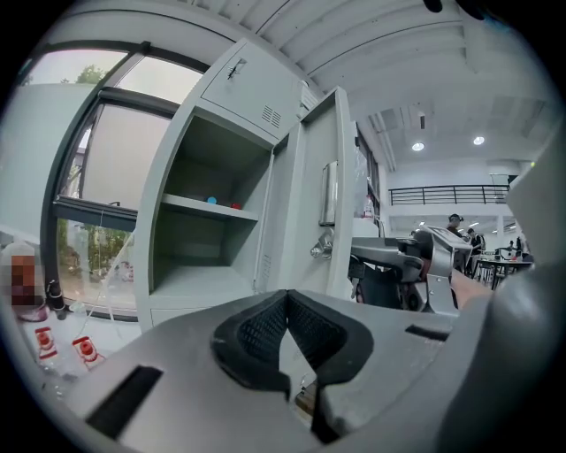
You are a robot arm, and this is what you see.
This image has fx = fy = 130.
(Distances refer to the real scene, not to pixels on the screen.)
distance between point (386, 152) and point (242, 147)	262.7 inches
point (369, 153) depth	175.0 inches
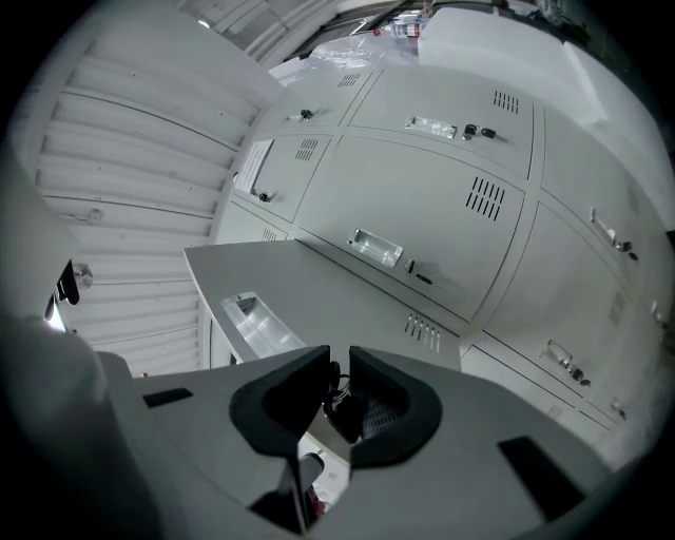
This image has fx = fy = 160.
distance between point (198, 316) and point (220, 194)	59.8 inches
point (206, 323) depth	61.3 inches
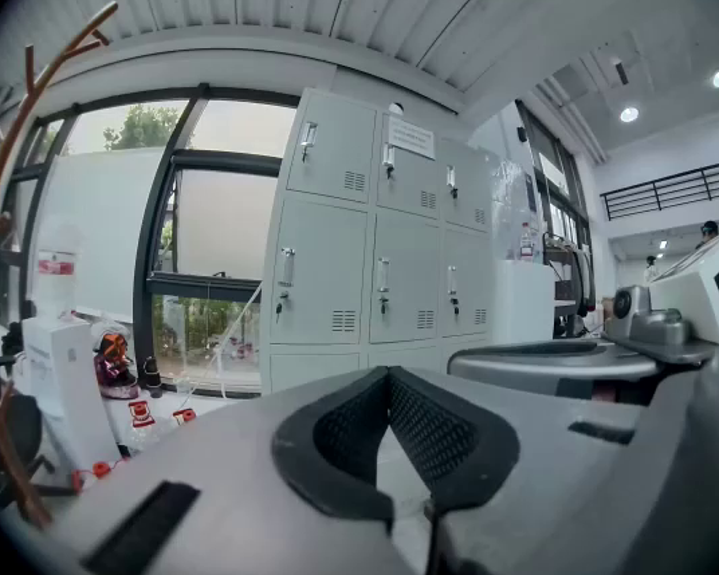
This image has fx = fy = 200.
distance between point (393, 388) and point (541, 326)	47.7 inches
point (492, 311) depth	31.3 inches
